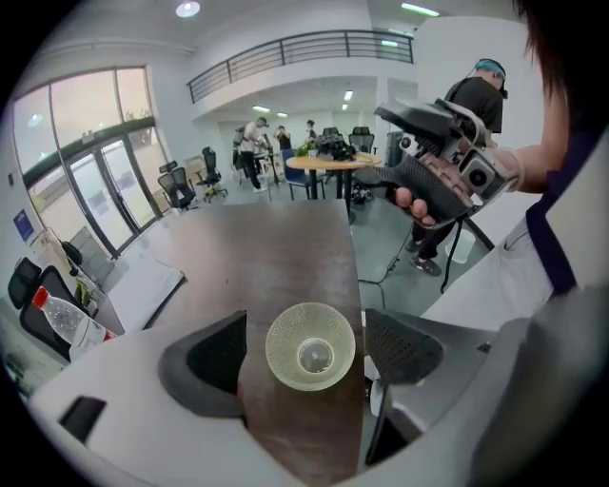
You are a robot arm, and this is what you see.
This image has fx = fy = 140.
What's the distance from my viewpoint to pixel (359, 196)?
It's roughly 214.0 cm from the lens.

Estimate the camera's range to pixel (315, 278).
Somewhere near 27.4 cm.

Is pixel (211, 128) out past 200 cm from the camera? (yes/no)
yes

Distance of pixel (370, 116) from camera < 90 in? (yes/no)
no

